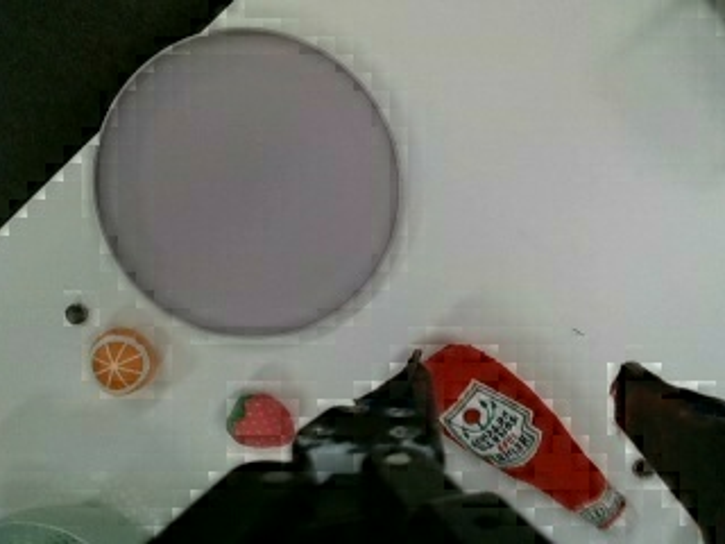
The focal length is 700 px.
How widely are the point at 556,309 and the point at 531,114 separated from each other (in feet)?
0.545

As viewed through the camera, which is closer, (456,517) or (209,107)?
(456,517)

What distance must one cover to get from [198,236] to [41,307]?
0.496 feet

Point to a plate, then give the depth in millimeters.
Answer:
(245, 180), 541 millimeters

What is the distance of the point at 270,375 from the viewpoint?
23.11 inches

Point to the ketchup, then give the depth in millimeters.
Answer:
(517,443), 562 millimeters

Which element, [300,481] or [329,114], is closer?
[300,481]

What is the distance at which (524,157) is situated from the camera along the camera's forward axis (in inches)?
23.08

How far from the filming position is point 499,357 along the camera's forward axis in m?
0.586

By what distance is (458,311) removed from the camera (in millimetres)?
586

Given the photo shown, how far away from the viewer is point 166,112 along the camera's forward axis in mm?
523

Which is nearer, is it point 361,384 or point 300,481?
point 300,481

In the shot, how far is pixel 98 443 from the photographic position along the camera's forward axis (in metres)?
0.587

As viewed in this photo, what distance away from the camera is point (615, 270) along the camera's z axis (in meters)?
0.588

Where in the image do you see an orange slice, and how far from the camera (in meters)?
(121, 361), 0.580 meters

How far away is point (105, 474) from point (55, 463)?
4.1cm

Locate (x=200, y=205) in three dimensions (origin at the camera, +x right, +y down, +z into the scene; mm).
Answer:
(-123, -51, 541)

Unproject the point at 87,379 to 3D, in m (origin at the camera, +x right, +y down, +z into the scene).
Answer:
(-0.224, 0.088, 0.586)

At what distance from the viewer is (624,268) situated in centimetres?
58.8

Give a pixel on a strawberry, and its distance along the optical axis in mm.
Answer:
(259, 418), 581 mm

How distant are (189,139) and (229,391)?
0.207 meters
